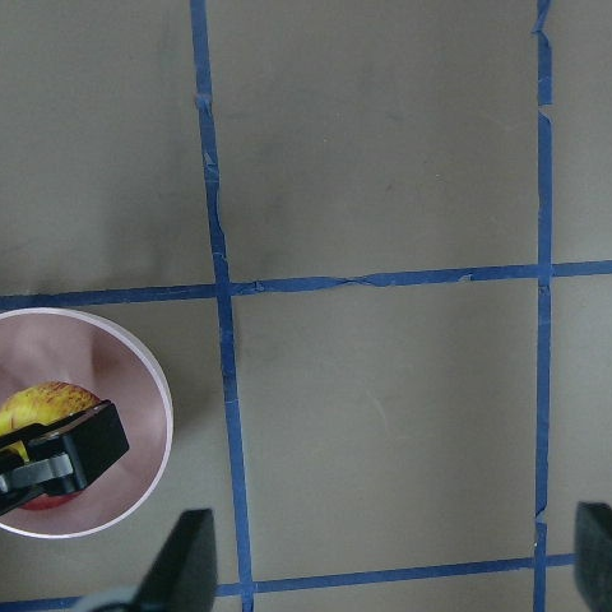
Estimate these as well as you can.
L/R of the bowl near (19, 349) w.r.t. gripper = Left
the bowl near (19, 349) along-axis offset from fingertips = 0.255 metres
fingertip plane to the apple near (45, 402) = 0.192 metres
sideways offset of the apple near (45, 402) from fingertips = Left: 0.193 metres
